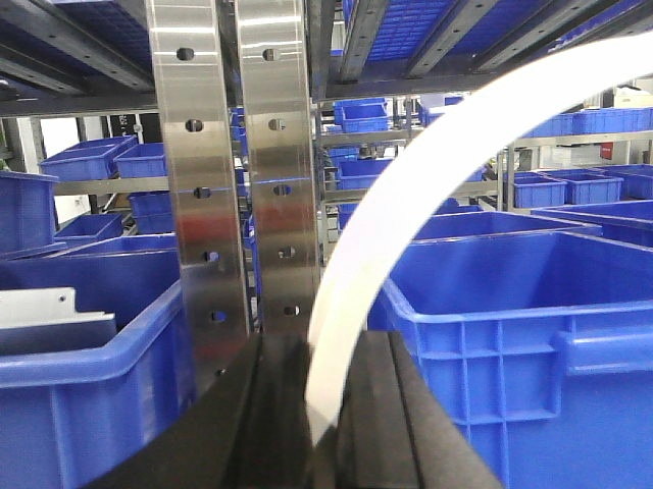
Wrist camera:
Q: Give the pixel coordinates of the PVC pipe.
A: [439, 153]
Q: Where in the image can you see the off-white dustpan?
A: No off-white dustpan visible.
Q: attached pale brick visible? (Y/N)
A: N.
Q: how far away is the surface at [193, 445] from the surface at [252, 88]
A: About 30.5 cm.
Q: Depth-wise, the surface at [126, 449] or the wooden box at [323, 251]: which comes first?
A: Not visible.
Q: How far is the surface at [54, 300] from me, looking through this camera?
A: About 30.6 cm.
